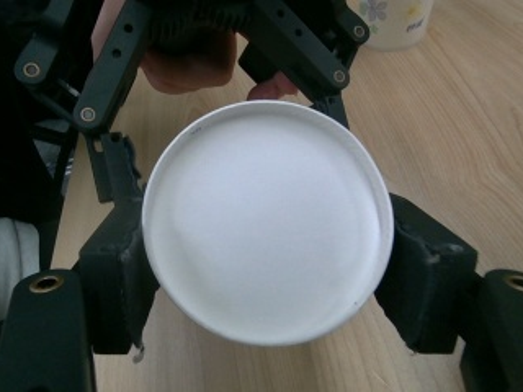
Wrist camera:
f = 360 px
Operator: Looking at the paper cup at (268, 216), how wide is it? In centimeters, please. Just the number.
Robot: 5.4
